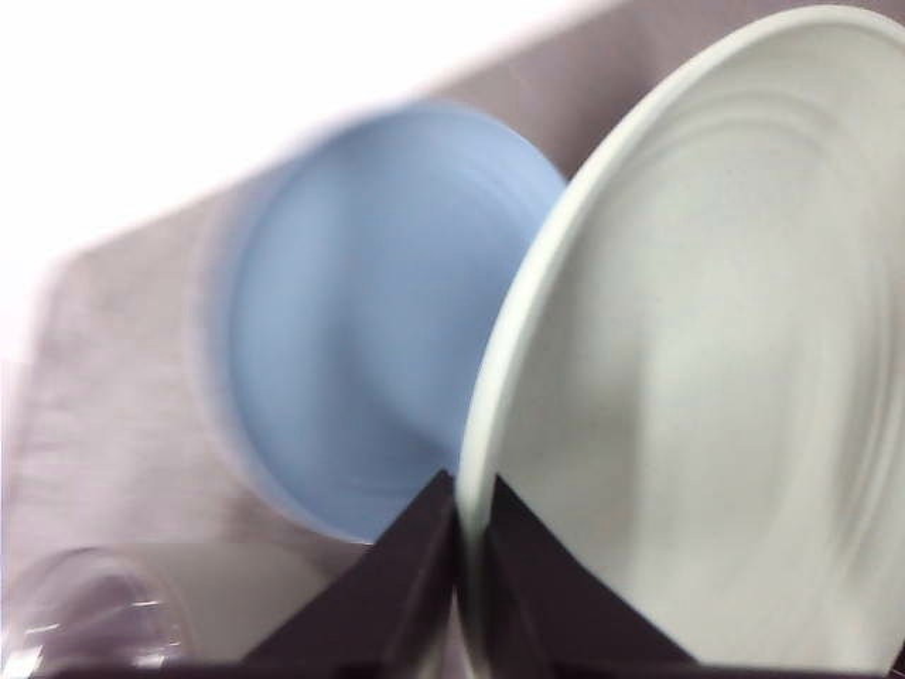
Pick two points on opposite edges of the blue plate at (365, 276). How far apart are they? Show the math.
Actual size ≈ 18.6 cm
Edge pixels: (283, 510), (439, 104)
Size in pixels = sqrt((439 - 283)^2 + (510 - 104)^2) = 435 px
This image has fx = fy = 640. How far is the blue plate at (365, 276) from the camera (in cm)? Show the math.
Depth = focal length * actual size / size in pixels = 640 * 18.6 / 435 = 27.4 cm
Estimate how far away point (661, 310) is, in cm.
15.2
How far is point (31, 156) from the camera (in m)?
0.65
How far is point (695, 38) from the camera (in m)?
0.38
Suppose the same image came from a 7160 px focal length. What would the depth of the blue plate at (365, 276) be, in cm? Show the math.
Depth = focal length * actual size / size in pixels = 7160 * 18.6 / 435 = 306.2 cm
